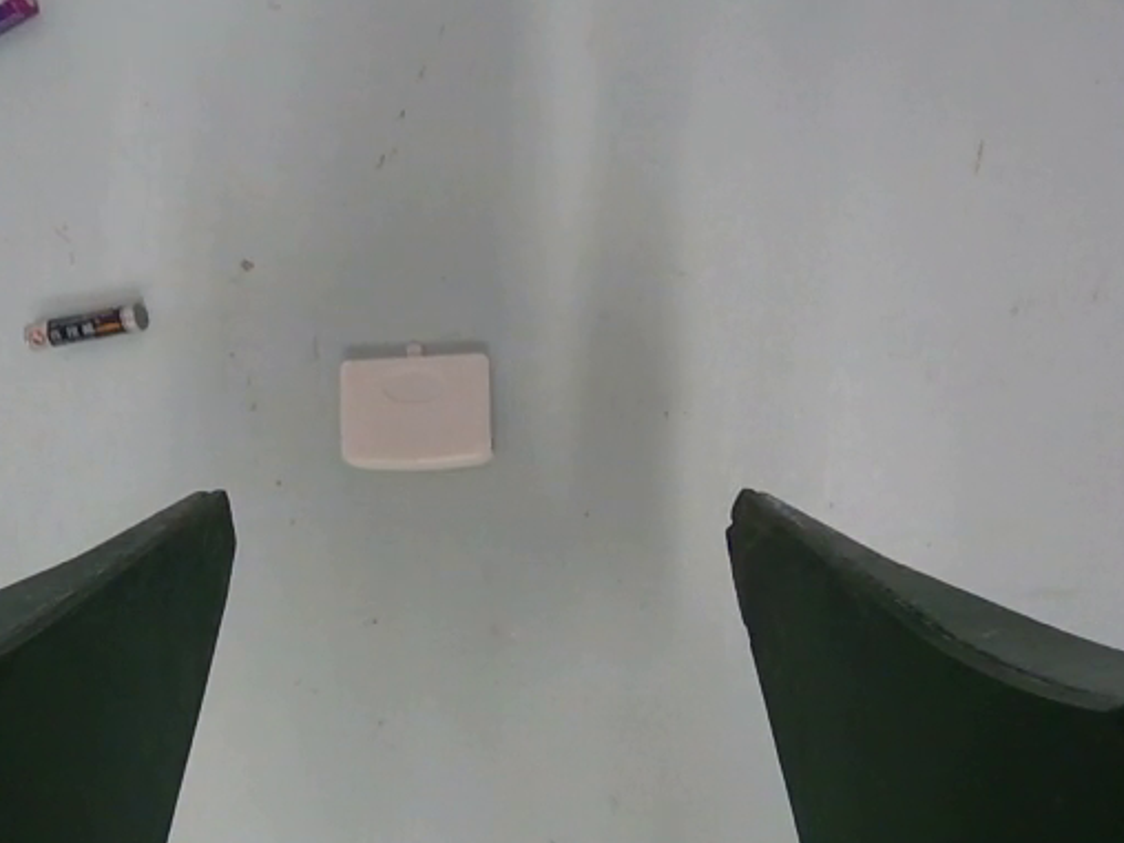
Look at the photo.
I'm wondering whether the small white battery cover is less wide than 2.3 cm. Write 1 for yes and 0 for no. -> 0
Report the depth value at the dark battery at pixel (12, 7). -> Close to 29.4 cm.
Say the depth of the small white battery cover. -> Looks like 27.9 cm.
